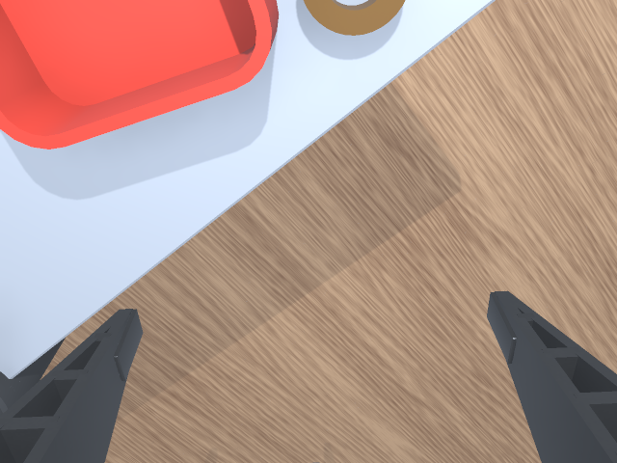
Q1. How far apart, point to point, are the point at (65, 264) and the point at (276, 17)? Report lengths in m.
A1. 0.227 m.

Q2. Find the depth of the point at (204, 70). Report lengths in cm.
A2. 29.9 cm.

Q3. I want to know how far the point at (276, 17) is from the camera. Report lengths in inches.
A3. 11.2 in.

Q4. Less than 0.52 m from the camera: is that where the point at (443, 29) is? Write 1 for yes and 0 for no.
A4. 1

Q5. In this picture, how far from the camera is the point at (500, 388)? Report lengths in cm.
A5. 140.5 cm.

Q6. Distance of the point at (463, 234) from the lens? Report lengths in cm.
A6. 118.7 cm.

